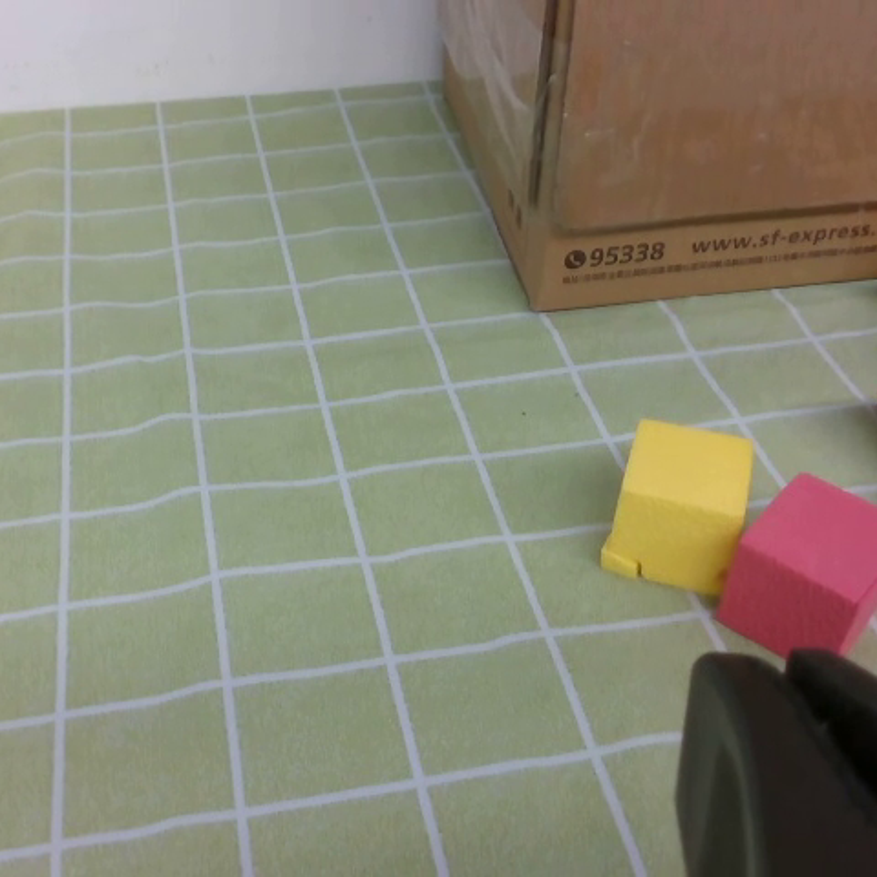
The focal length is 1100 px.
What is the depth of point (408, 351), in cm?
46.2
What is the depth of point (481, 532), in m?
0.38
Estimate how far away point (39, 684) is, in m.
0.34
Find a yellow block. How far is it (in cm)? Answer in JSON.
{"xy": [675, 538], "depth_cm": 34.9}
